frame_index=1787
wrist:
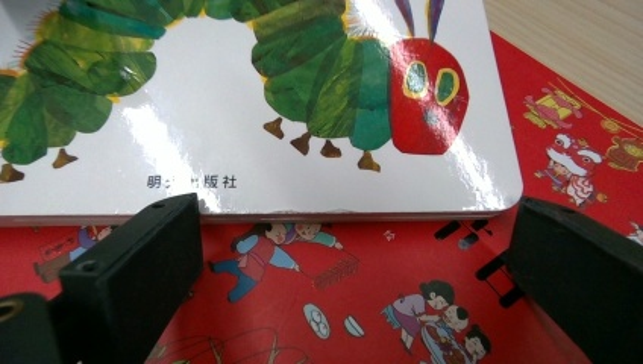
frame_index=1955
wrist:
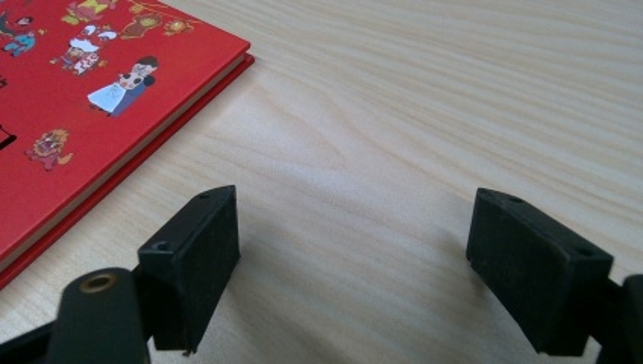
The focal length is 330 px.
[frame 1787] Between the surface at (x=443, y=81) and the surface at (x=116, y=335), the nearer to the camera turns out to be the surface at (x=116, y=335).
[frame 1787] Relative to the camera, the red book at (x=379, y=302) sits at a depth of 0.09 meters.
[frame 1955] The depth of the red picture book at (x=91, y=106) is 0.12 meters.
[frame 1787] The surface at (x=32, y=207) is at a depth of 0.08 meters.
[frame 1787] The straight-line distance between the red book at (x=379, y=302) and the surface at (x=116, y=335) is 0.06 meters.
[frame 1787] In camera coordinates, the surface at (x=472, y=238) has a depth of 0.10 meters.
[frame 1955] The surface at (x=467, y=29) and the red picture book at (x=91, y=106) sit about 0.17 meters from each other.
